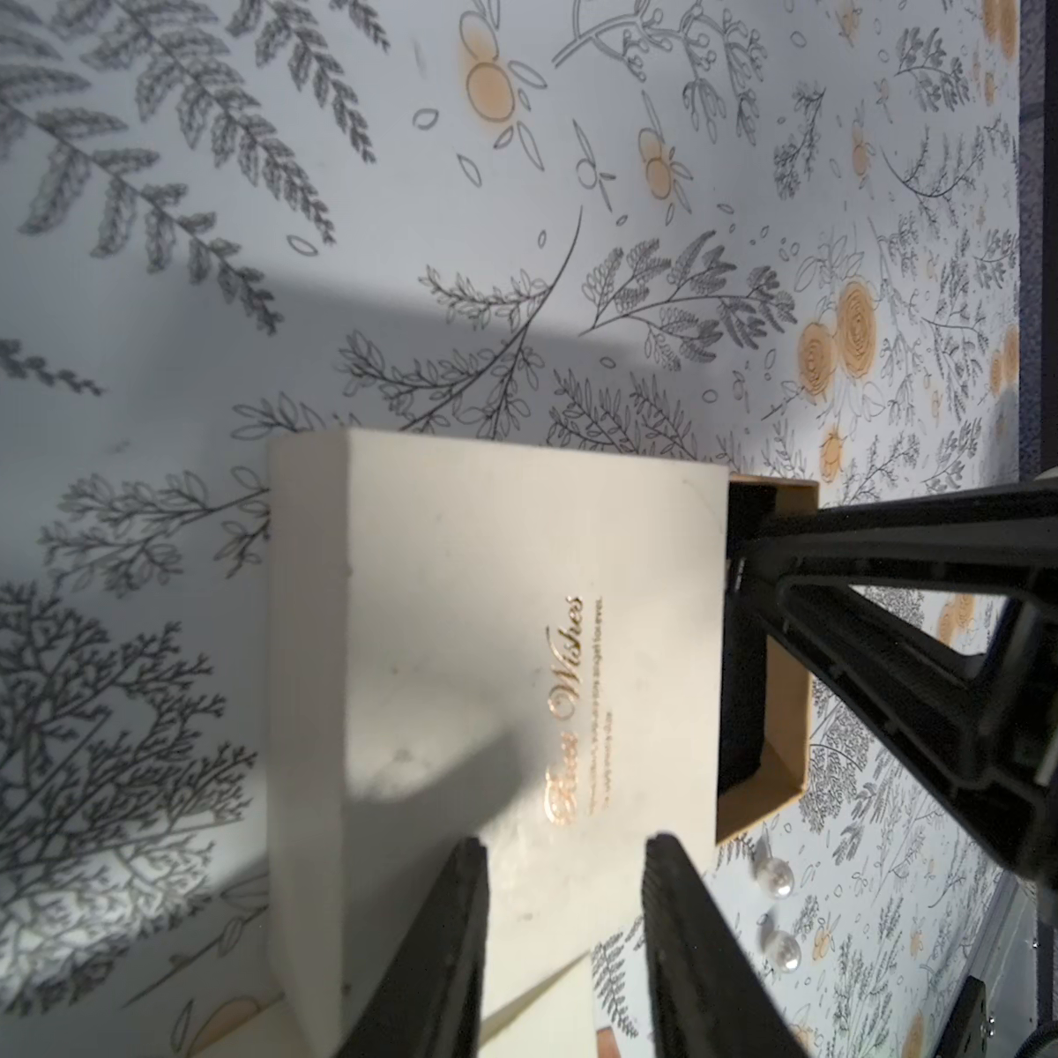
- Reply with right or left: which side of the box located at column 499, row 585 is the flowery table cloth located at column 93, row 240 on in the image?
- Left.
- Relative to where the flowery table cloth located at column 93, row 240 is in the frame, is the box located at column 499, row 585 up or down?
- Down.
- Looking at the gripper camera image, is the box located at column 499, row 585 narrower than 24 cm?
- Yep.
